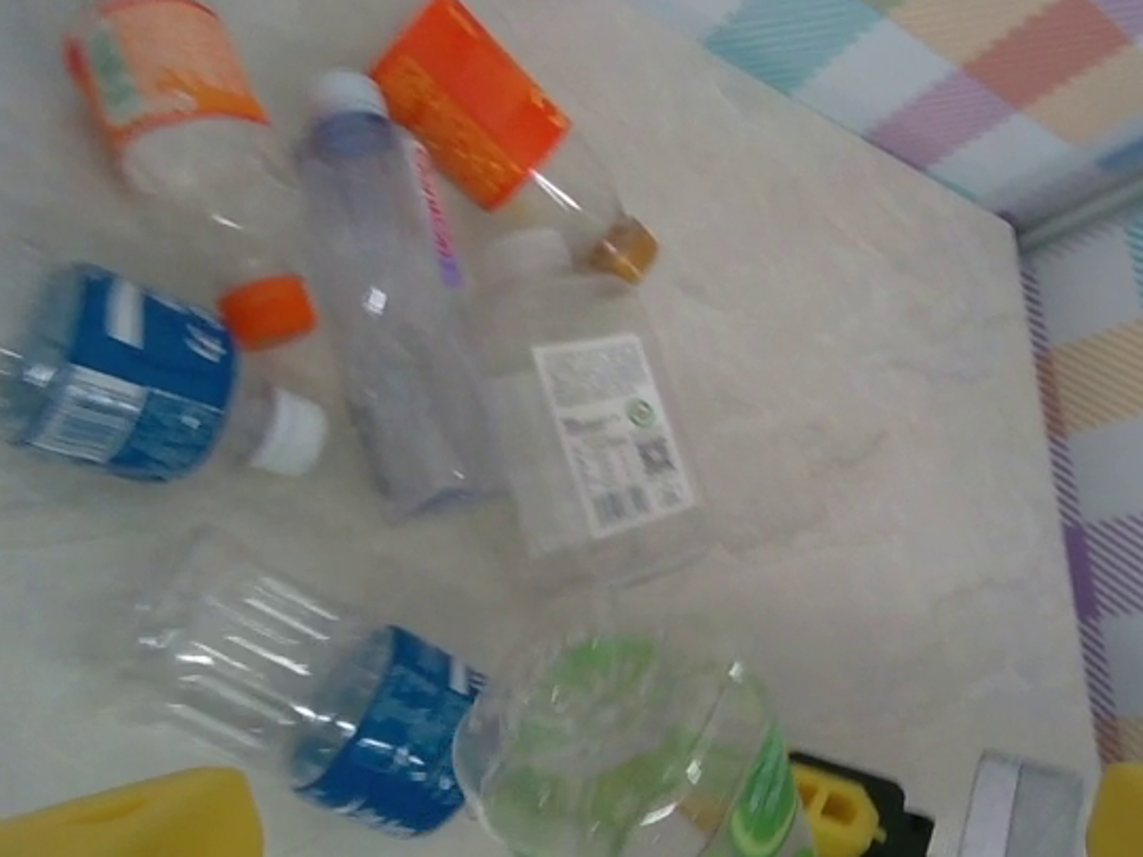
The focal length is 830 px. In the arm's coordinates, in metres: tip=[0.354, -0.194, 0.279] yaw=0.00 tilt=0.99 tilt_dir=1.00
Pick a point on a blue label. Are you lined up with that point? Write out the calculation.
Blue label: pixel (392, 779)
Spot straight below the gripper: (188, 791)
Error right in the picture: about 0.049 m
Error up in the picture: about 0.003 m
Picture right, in the arm's axes = (cos(yaw), sin(yaw)) = (cos(0.00), sin(0.00)) = (1.000, 0.000)
Picture up, in the arm's axes = (-sin(yaw), cos(yaw)) = (0.000, 1.000)
Move = error right * picture right + error up * picture up = 0.049 * (1.000, 0.000) + 0.003 * (0.000, 1.000) = (0.049, 0.003) m
New position = tip + move = (0.354, -0.194) + (0.049, 0.003) = (0.403, -0.191) m
Distance to move = sqrt(0.049^2 + 0.003^2) = 0.049 m
Lined up (within 0.02 m)? 0.049 >= 0.02, so no
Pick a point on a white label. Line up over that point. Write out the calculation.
White label: pixel (614, 428)
Spot straight below the gripper: (188, 791)
Error right in the picture: about 0.133 m
Error up in the picture: about 0.149 m
Picture right, in the arm's axes = (cos(yaw), sin(yaw)) = (cos(0.00), sin(0.00)) = (1.000, 0.000)
Picture up, in the arm's axes = (-sin(yaw), cos(yaw)) = (0.000, 1.000)
Move = error right * picture right + error up * picture up = 0.133 * (1.000, 0.000) + 0.149 * (0.000, 1.000) = (0.133, 0.149) m
New position = tip + move = (0.354, -0.194) + (0.133, 0.149) = (0.487, -0.045) m
Distance to move = sqrt(0.133^2 + 0.149^2) = 0.200 m
Lined up already (within 0.02 m)? 0.200 >= 0.02, so no
